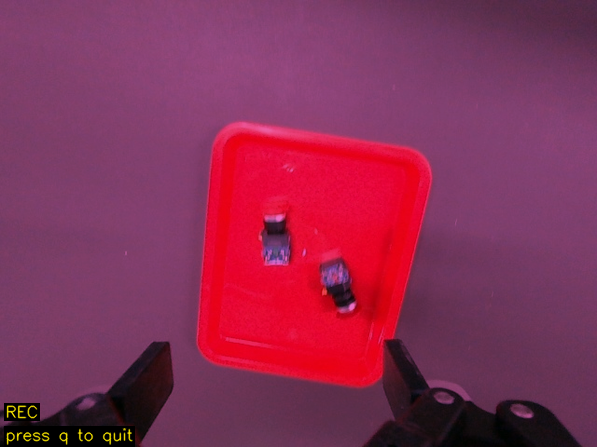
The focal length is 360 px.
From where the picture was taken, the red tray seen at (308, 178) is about 46.5 cm away.
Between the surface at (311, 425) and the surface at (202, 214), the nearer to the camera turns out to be the surface at (202, 214).
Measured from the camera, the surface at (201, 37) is 43.0 cm away.
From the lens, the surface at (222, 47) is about 43.2 cm away.
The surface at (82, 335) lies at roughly 54.0 cm from the camera.
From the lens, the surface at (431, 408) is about 10.0 cm away.
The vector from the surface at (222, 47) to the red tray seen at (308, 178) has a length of 18.9 cm.
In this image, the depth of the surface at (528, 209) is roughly 46.0 cm.
